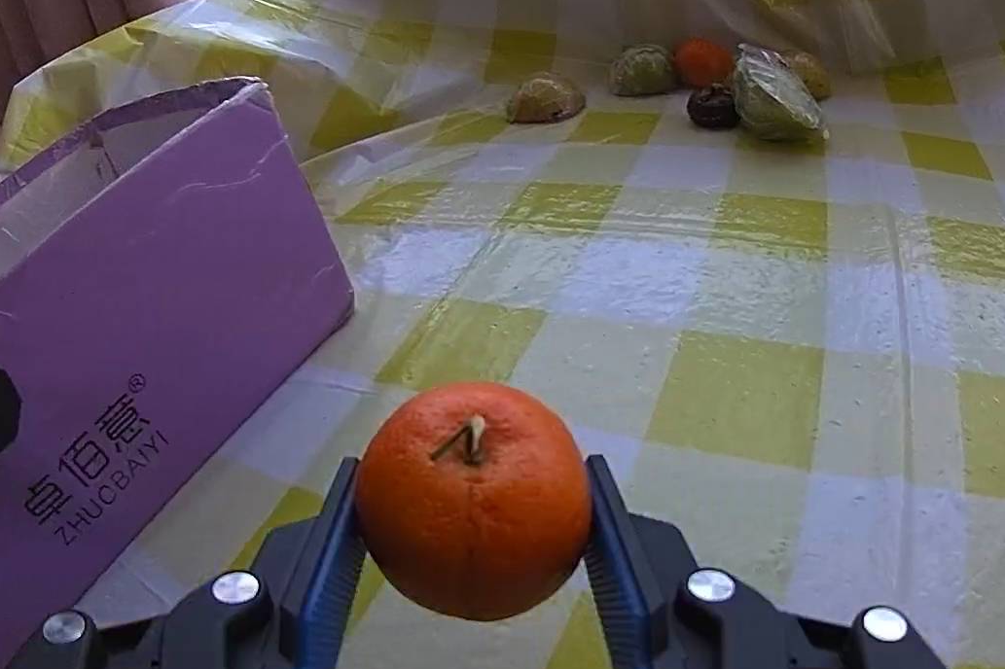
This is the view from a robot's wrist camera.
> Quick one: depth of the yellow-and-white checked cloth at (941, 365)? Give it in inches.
6.8 in.
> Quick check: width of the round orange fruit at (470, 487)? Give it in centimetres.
4.0 cm.
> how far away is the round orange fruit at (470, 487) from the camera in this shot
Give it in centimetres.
9.2 cm.
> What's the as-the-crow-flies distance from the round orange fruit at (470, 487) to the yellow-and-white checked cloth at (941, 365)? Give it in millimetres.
192 mm.
